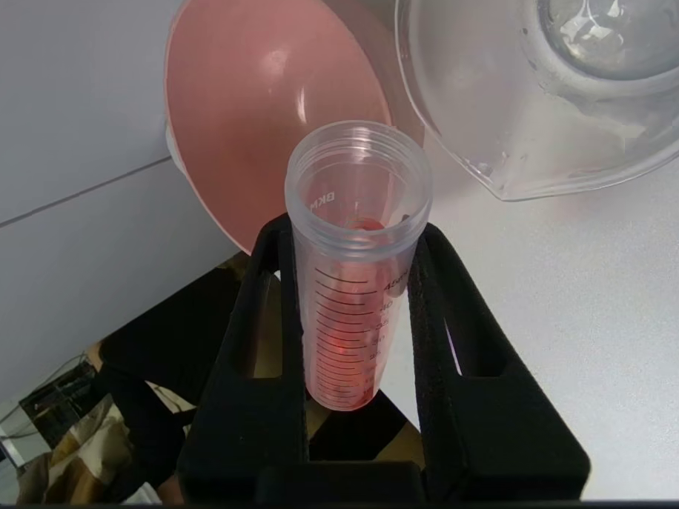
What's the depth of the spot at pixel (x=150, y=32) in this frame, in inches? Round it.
It's 12 inches away.
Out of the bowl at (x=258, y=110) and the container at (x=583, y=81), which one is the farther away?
Farther: the bowl
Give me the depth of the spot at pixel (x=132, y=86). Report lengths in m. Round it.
Somewhere near 0.34 metres.
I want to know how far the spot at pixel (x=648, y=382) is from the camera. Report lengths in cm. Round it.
Roughly 26 centimetres.
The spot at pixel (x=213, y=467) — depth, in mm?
The spot at pixel (x=213, y=467) sits about 66 millimetres away.
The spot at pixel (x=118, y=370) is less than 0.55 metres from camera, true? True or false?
False.
